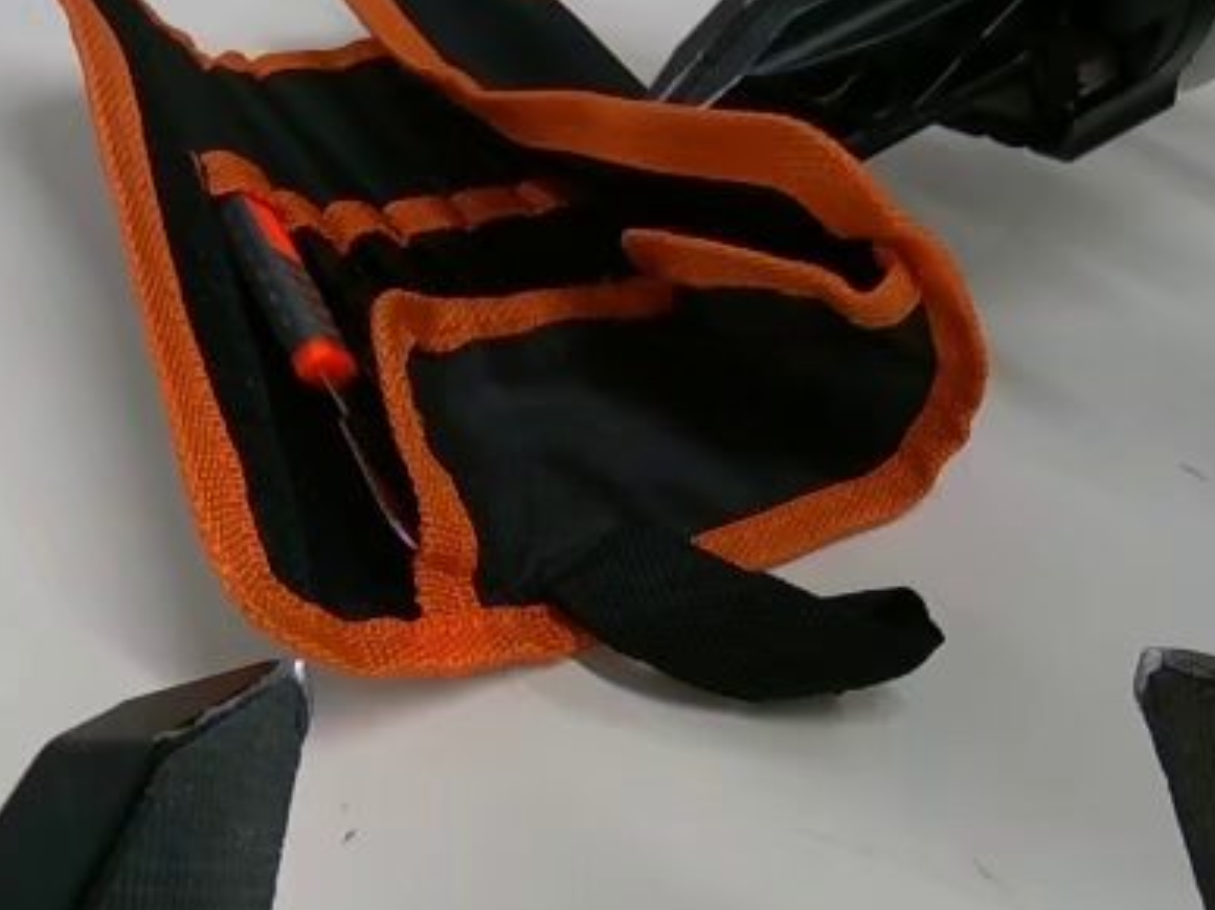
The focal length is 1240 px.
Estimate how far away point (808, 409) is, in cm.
21.6
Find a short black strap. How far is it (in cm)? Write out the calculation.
Position in the image: (736, 632)
Edges: (554, 579), (913, 667)
Size in the image = √((913 - 554)² + (667 - 579)²) = 370 px
Real size ≈ 5.5 cm
Distance from the camera = focal length · real size / size in the image = 1240 · 5.5 / 370 = 18.4 cm
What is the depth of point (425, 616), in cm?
17.5
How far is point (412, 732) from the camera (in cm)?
17.0
